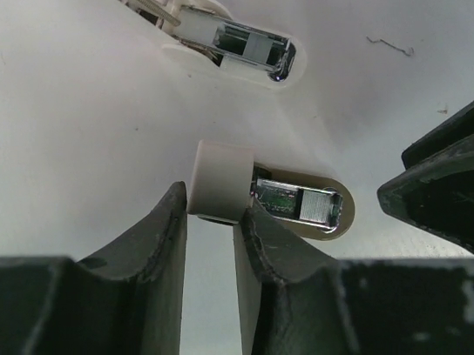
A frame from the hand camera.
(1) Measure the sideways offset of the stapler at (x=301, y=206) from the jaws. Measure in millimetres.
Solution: 41 right
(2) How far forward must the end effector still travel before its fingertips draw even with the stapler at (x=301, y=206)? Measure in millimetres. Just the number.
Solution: 6
